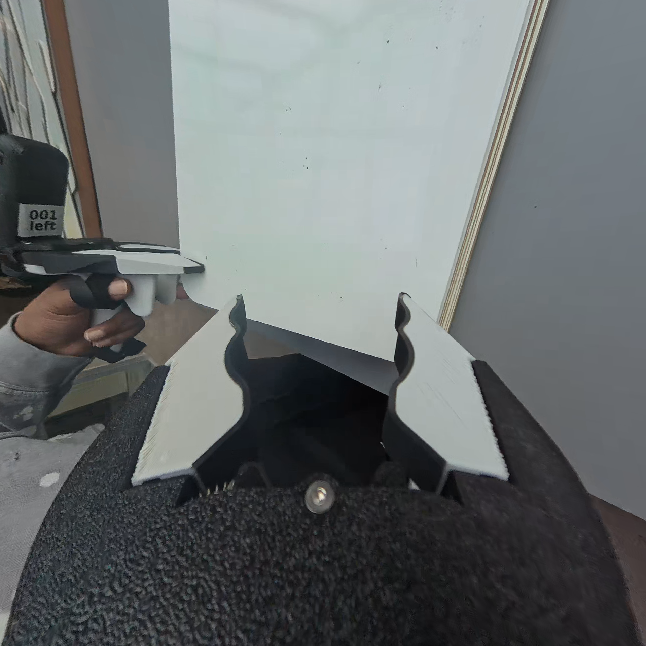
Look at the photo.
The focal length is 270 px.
How far does point [500, 126] lie from the point of view of this shot?
I'd say 5.7 inches.
How far does point [11, 420] lie from the point of view of this shot?
I'd say 10.8 inches.
How far does point [223, 227] lie from the point of view of this shot?
I'd say 9.8 inches.
How far does point [206, 199] lie from the point of view of this shot?
I'd say 10.0 inches.
How far does point [145, 24] lie from the point of view of this shot?
I'd say 15.1 inches.
How far does point [355, 629] lie from the point of view of this shot?
I'd say 1.5 inches.
